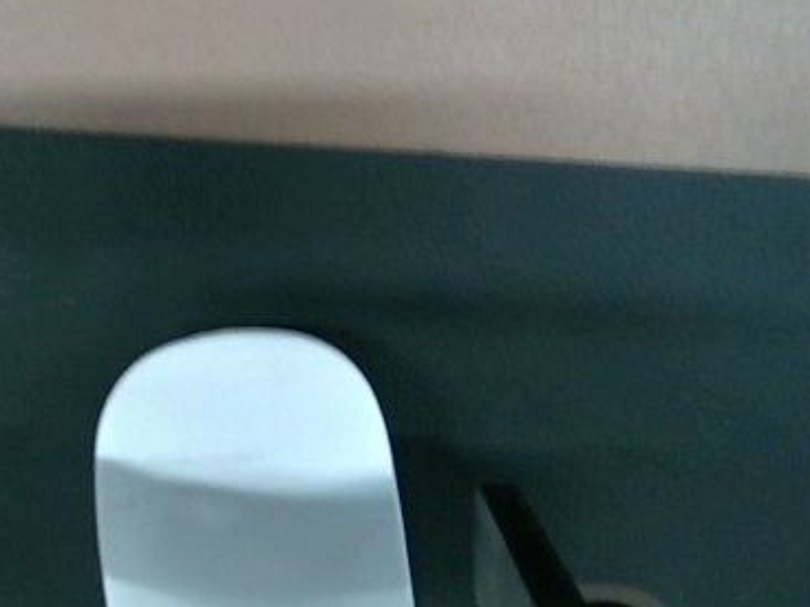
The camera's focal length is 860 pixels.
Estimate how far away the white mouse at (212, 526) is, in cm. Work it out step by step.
True span ≈ 5.7 cm
Edge pixels: (97, 539), (400, 506)
Span in the image = √((400 - 97)² + (539 - 506)²) = 305 px
Distance = focal length × true span / span in the image = 860 × 5.7 / 305 = 16.1 cm
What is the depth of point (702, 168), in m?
0.155
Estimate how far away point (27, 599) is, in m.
0.188
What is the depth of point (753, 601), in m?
0.167
